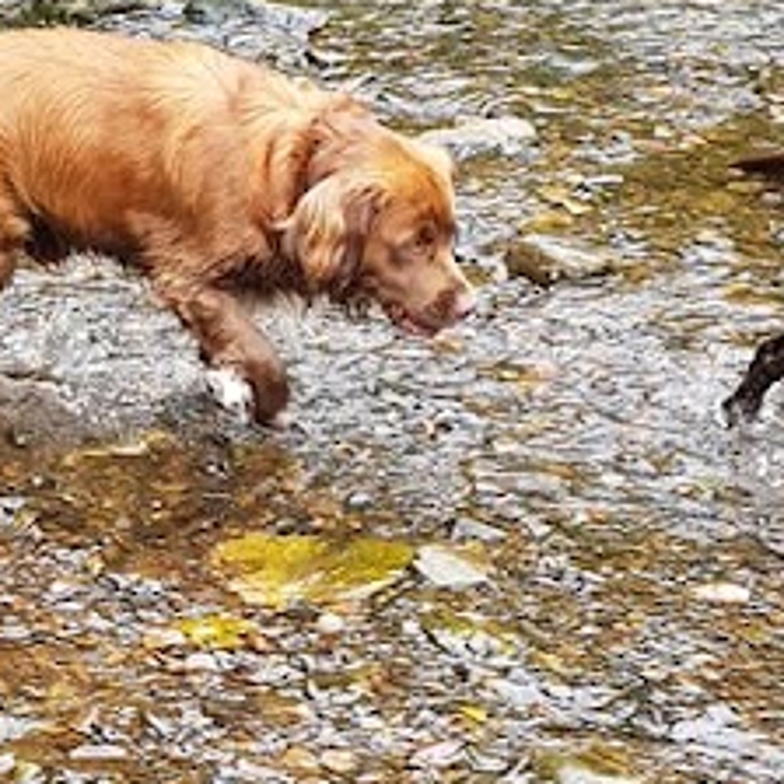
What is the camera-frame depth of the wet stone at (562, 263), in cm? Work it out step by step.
Edge pixels: (504, 259), (620, 271)
Physical size across the view ≈ 27.6 cm
Size in pixels = √((620 − 504)² + (271 − 259)²) = 117 px
Focal length ≈ 2600 px
Distance = focal length × physical size ÷ size in pixels = 2600 × 27.6 ÷ 117 = 613.3 cm
